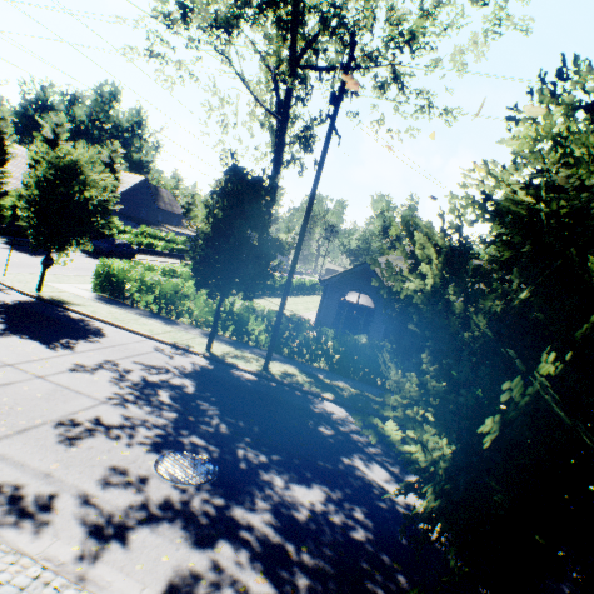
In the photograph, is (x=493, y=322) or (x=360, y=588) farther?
(x=360, y=588)

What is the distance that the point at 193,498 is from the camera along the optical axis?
6.87 metres

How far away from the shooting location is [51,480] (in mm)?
6491

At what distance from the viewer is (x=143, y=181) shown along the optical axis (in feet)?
240

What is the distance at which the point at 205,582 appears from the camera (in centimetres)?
532

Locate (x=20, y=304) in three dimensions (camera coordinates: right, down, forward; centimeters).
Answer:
(-1003, 24, 1540)

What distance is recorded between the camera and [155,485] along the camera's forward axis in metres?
6.96

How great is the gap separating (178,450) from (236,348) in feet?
28.2

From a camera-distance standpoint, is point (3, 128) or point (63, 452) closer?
point (63, 452)

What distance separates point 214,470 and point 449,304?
623cm

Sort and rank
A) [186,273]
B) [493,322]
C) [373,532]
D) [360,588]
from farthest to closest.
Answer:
1. [186,273]
2. [373,532]
3. [360,588]
4. [493,322]

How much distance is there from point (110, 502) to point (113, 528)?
0.57 m

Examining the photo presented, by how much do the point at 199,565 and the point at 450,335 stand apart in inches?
186

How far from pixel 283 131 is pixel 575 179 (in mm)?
18395

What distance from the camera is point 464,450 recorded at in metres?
3.28

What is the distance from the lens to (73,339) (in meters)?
13.1

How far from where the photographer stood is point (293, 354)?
55.8ft

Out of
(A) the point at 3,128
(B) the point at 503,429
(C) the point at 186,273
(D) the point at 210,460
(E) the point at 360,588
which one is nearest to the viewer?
(B) the point at 503,429

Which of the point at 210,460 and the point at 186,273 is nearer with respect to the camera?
the point at 210,460

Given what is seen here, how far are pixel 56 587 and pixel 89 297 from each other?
1602 centimetres

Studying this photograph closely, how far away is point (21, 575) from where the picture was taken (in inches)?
191

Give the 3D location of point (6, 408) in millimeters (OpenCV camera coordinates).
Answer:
(-5530, 2114, 8213)

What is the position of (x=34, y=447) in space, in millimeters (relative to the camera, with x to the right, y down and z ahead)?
(-4391, 2510, 7213)
